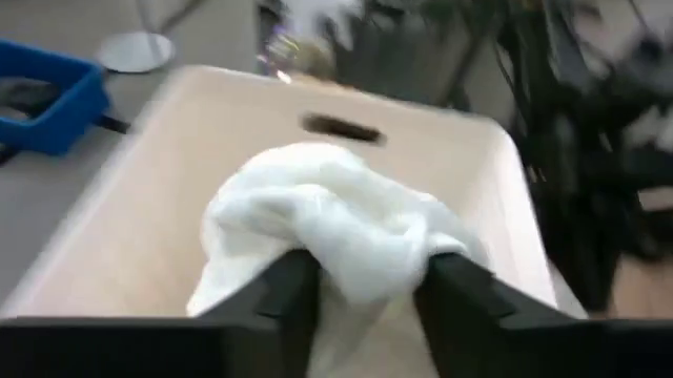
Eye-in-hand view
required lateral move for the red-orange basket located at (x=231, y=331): not in this picture
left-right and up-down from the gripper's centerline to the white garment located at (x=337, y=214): left: 1.1 cm, up: 1.9 cm
